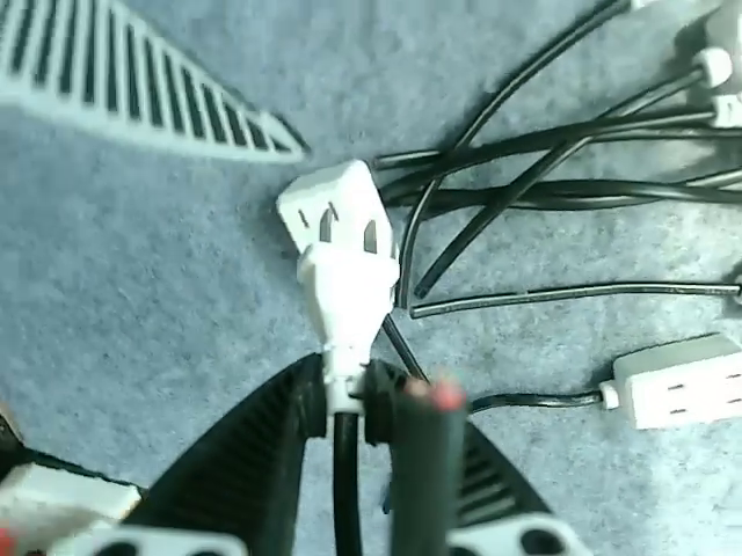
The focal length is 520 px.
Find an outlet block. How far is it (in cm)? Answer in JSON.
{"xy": [683, 387], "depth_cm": 20.7}
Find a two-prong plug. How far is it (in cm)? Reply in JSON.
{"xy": [348, 295], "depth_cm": 13.6}
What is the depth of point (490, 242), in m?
0.200
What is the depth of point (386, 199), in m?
0.188
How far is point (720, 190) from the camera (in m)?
0.171
